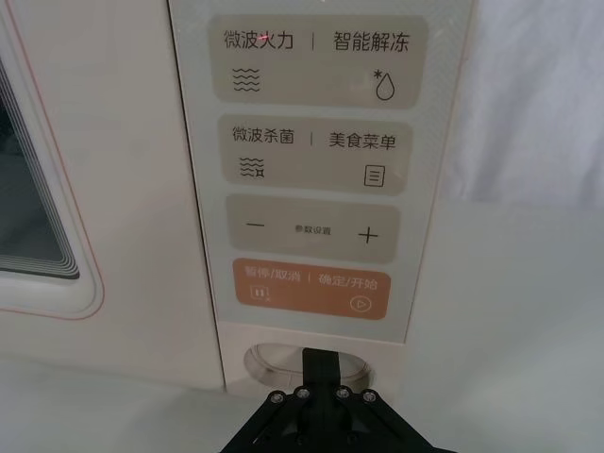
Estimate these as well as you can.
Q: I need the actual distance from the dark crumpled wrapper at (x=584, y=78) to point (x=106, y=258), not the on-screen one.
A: Not visible
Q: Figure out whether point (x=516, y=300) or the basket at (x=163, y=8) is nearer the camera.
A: No basket in this image
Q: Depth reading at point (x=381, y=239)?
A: 5.0 inches
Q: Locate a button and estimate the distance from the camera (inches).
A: (x=283, y=359), 6.7 inches
